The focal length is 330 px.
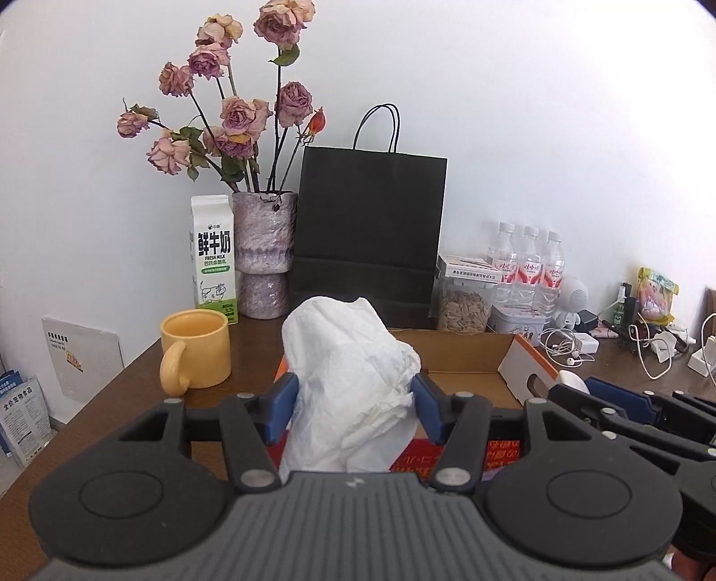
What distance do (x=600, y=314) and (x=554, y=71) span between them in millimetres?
623

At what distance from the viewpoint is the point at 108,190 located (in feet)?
2.186

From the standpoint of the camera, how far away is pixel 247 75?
583 mm

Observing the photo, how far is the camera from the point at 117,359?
81.5cm

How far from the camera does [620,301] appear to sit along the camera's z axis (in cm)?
66.9

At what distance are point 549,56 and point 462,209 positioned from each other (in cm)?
47.2

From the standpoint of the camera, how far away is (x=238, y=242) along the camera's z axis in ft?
1.894

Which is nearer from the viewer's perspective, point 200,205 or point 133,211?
point 200,205

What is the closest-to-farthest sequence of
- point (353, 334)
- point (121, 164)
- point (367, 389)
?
point (367, 389), point (353, 334), point (121, 164)

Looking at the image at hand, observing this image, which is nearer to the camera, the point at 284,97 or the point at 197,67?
the point at 197,67

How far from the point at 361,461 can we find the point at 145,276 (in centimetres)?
82.7

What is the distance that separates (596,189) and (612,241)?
5.59 inches

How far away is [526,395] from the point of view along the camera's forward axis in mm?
406

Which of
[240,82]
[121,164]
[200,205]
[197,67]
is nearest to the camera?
[197,67]

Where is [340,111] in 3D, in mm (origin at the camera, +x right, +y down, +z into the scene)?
(-33, -384, 611)

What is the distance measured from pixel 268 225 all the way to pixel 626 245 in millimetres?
872

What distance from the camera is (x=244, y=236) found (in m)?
0.571

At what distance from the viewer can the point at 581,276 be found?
693 millimetres

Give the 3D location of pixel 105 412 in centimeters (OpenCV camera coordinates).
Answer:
(-30.7, 14.0, 30.6)

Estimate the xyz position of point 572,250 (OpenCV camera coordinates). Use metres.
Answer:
(0.518, -0.117, 0.675)

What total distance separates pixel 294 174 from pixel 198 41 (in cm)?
33.6

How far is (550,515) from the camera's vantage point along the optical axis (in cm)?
4.2
